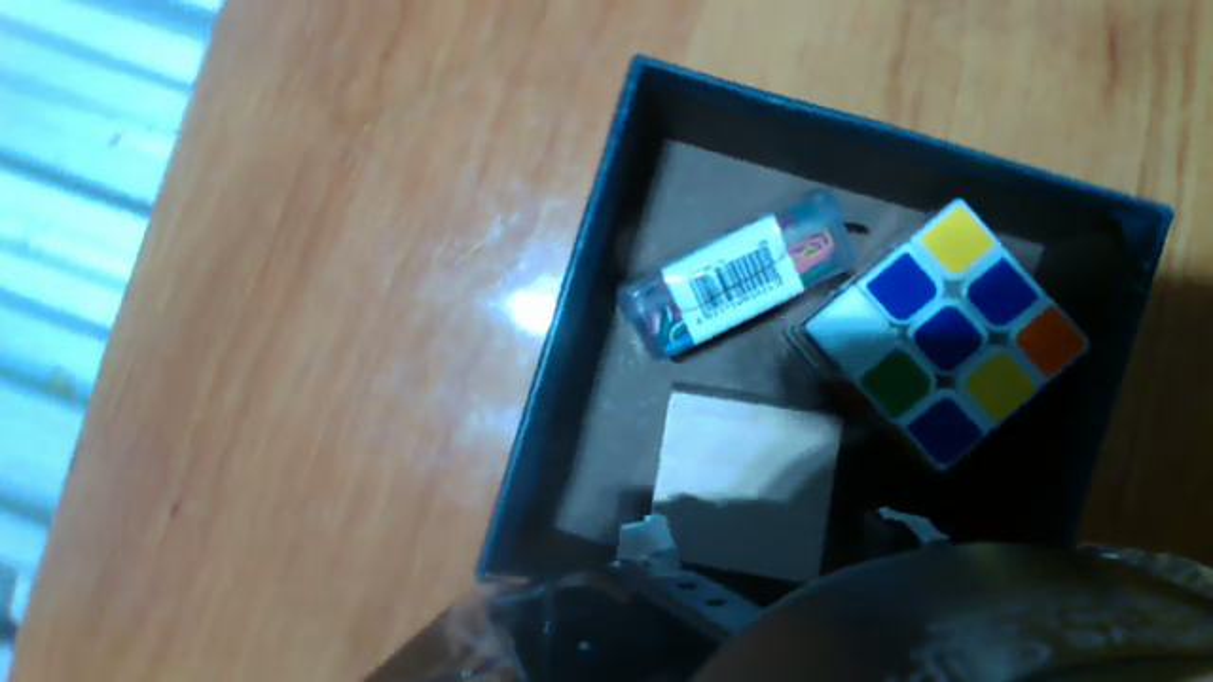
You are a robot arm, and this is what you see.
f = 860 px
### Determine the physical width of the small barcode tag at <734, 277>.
2.5 centimeters.

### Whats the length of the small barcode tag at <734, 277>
3.5 centimeters.

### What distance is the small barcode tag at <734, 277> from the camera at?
25.5 centimeters.

